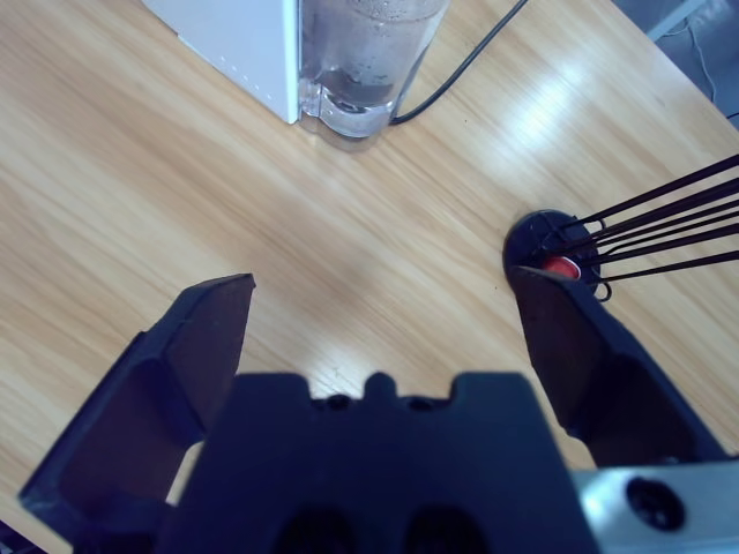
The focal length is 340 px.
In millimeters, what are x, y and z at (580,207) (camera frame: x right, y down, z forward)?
(221, -95, 376)

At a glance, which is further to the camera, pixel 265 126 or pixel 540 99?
pixel 540 99

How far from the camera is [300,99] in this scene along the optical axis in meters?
0.282

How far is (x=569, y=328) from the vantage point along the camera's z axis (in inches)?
3.48

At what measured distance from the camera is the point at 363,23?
0.187 meters

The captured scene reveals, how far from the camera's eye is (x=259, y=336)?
0.937 ft

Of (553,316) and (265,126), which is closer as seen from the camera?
(553,316)

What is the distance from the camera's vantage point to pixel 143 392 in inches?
2.72

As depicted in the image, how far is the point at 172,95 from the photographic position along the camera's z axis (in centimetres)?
29.2

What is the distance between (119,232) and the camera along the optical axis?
0.271 metres

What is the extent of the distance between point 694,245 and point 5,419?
690 millimetres

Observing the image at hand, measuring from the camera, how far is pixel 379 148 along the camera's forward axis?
0.331 metres

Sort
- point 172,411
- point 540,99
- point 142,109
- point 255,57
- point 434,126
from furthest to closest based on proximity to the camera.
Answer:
point 540,99
point 434,126
point 142,109
point 255,57
point 172,411

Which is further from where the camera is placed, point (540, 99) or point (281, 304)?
point (540, 99)

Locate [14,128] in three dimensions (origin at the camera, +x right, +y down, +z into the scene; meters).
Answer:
(-0.293, -0.132, 0.261)

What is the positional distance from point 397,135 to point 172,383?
12.66 inches

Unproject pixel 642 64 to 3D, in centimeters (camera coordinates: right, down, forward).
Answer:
(33.5, -29.2, 42.4)

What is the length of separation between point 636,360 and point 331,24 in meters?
0.226

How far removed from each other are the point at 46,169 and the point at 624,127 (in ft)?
1.906

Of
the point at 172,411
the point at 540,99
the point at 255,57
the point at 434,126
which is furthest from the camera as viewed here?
the point at 540,99

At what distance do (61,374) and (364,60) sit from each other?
30.9 cm

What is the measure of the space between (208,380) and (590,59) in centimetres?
53.0

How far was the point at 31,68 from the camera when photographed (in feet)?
0.879
